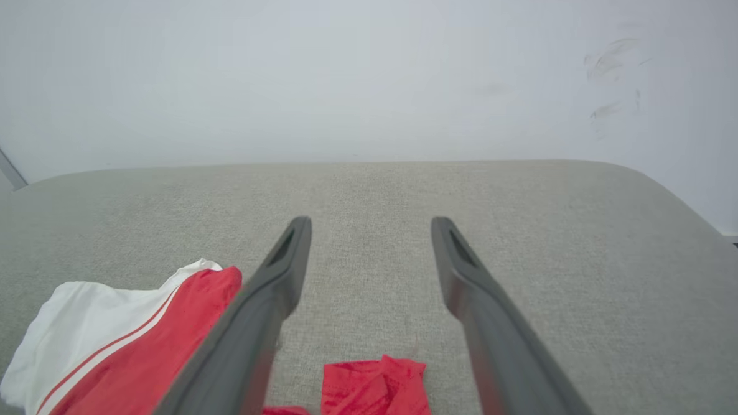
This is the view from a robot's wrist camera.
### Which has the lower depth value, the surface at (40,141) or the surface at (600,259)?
the surface at (600,259)

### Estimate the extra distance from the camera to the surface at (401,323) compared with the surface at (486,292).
approximately 6.3 inches

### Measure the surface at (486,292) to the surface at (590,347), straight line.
approximately 8.1 inches

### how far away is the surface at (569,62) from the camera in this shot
approximately 20.0 inches

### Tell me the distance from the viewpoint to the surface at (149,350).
approximately 7.9 inches

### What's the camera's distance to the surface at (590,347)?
approximately 8.4 inches

